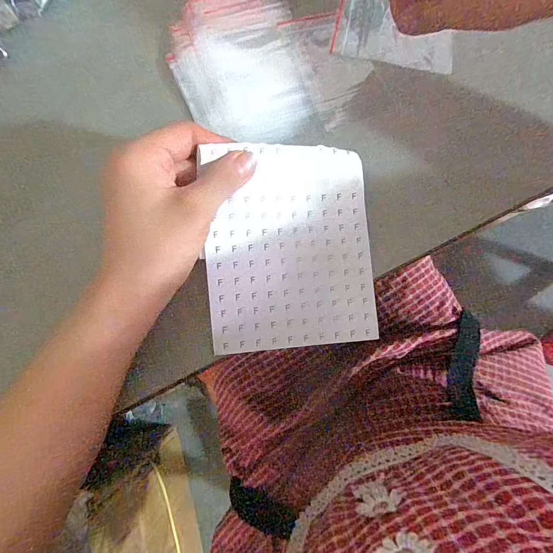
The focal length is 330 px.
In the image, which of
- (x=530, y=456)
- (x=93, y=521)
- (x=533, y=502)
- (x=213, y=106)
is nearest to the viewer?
(x=533, y=502)

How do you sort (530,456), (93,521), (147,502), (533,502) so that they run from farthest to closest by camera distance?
(147,502) > (93,521) > (530,456) > (533,502)

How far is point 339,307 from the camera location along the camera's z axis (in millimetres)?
255

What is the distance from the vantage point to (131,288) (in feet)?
0.607

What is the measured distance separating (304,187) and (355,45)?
157 mm

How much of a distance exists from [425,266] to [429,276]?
1.4cm

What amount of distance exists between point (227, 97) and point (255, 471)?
392mm

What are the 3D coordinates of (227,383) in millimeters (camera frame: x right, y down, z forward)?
(-60, 132, 413)

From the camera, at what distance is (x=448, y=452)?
0.238m

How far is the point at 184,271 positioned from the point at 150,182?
0.054 m

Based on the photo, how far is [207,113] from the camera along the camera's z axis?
27.8 cm

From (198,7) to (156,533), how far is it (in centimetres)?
90.8

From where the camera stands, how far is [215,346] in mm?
242

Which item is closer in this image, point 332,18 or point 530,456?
point 530,456

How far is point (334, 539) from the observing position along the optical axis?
0.702 feet

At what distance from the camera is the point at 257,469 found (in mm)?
387

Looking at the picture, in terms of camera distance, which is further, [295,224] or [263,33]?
[263,33]

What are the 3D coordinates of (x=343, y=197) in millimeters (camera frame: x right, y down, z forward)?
(51, -61, 258)

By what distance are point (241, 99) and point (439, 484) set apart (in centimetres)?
31.7

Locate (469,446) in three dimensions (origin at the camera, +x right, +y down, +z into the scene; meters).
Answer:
(0.137, 0.121, 0.239)

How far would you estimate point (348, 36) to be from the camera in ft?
0.992

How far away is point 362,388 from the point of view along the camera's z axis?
1.203ft

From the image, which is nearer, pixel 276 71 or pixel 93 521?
pixel 276 71
